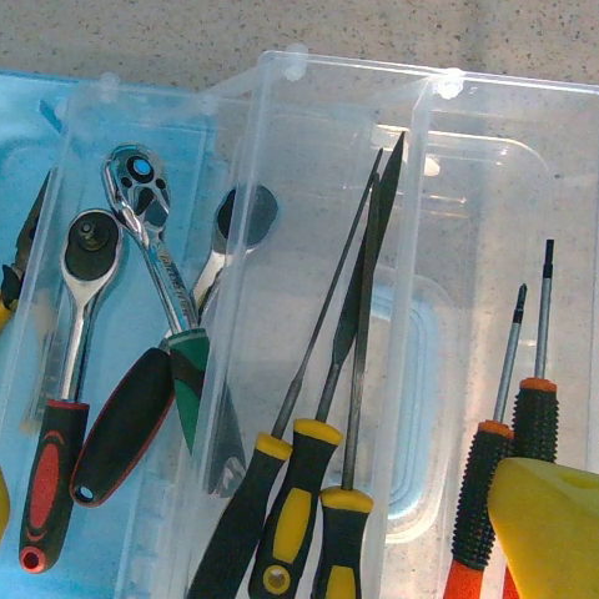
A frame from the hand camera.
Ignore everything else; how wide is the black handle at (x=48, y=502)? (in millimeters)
16 mm

